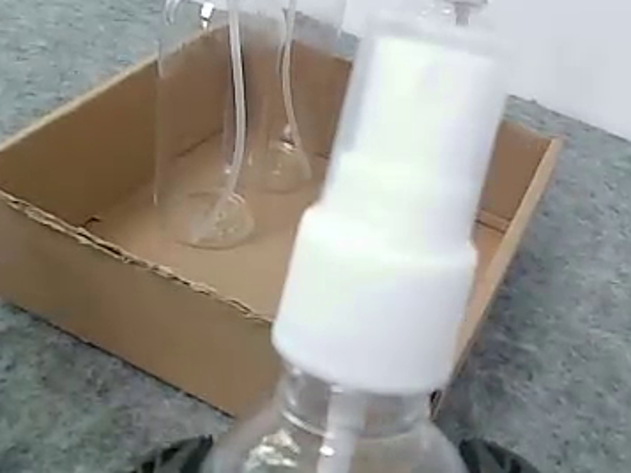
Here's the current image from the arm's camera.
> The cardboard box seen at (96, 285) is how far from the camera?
26.7 centimetres.
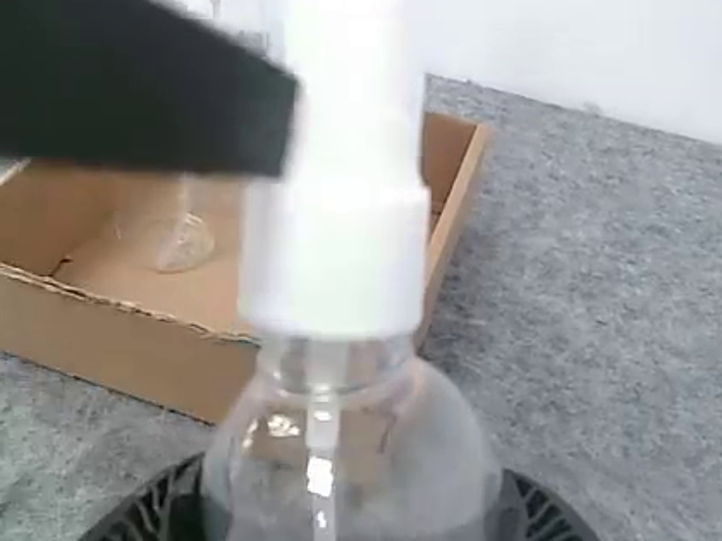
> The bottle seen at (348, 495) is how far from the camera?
10.5 centimetres.
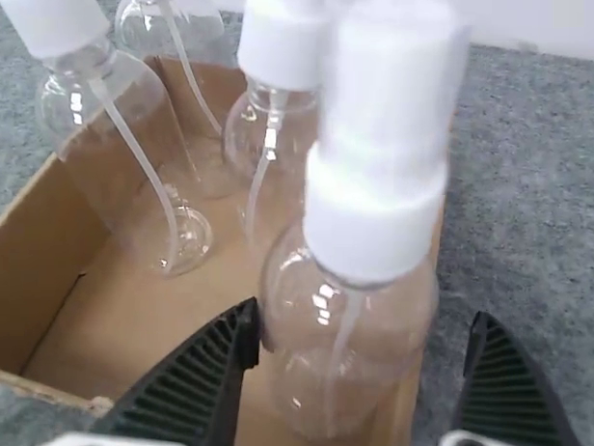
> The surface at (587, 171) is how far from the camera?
27.1 centimetres.
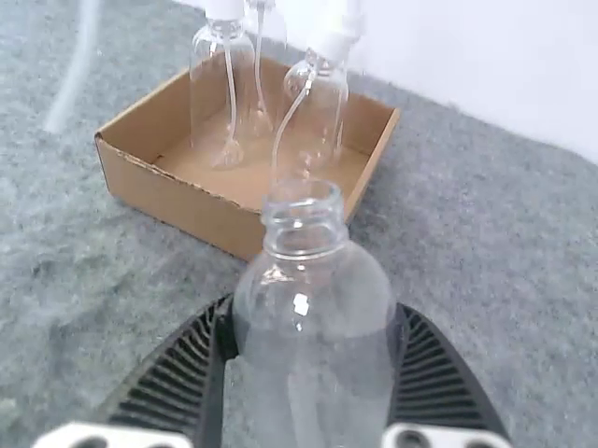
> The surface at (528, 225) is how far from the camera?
38.1 centimetres.
